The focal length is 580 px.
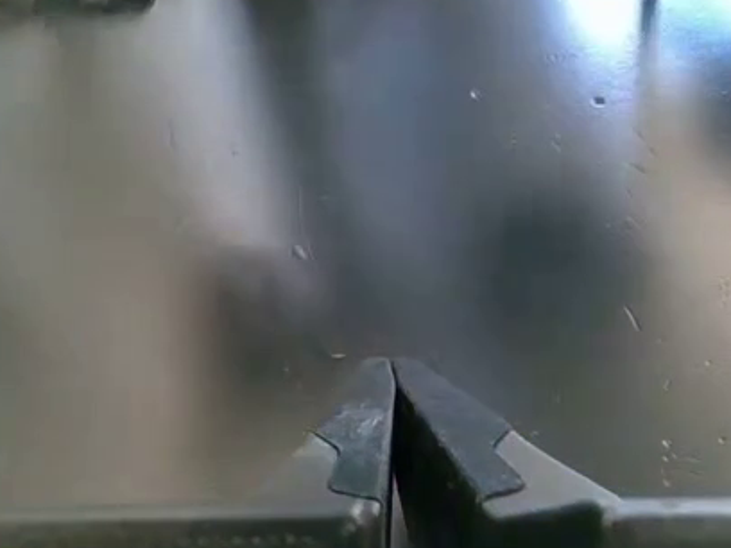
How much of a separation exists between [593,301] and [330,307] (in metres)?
0.072

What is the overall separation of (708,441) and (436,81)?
6.38 inches

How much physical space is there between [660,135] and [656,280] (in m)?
0.065

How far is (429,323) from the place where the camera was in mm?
159

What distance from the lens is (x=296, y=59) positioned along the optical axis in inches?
10.17

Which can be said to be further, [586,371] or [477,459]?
[586,371]

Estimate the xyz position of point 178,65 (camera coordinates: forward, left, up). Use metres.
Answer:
(0.269, 0.088, 0.097)

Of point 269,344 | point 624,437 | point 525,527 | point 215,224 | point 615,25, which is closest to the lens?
point 525,527

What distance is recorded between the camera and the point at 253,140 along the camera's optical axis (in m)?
0.222

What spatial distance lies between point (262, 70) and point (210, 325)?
138mm

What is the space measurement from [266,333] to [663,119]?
0.155 metres

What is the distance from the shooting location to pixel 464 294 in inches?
6.47

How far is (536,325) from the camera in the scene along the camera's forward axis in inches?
6.12

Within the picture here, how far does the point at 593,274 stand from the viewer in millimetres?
164

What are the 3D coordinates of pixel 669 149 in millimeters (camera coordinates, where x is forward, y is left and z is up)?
(195, -99, 41)

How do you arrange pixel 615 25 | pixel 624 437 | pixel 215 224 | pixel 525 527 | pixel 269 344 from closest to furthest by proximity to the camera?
pixel 525 527 < pixel 624 437 < pixel 269 344 < pixel 215 224 < pixel 615 25

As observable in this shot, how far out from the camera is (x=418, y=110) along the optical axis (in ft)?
0.734

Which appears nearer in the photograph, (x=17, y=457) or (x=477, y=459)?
(x=477, y=459)

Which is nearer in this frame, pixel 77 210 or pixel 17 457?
pixel 17 457

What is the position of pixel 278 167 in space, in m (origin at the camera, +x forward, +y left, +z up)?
(0.210, 0.032, 0.038)

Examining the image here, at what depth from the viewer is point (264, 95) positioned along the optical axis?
24.2 centimetres

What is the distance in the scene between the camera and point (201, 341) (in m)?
0.162

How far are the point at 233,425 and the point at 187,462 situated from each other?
0.55 inches
